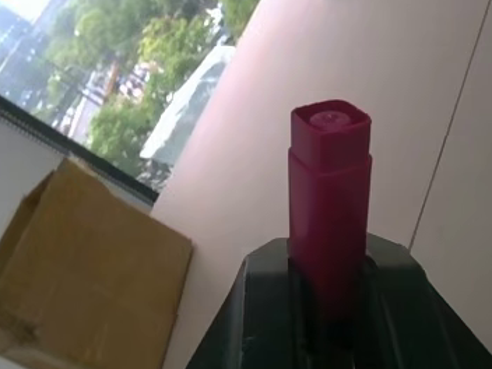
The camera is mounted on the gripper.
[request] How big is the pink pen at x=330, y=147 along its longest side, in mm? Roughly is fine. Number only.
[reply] 32
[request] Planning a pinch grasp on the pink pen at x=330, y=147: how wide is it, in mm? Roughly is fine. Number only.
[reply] 11
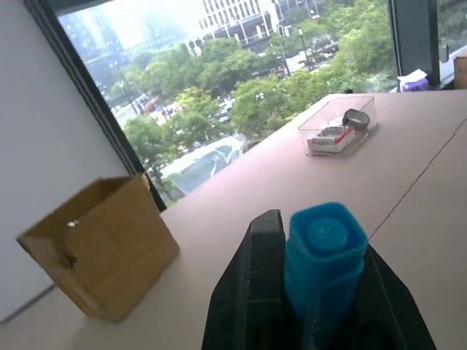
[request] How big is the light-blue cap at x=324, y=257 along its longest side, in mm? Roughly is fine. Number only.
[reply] 27
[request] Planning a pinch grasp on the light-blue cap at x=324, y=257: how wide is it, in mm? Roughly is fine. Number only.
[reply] 13
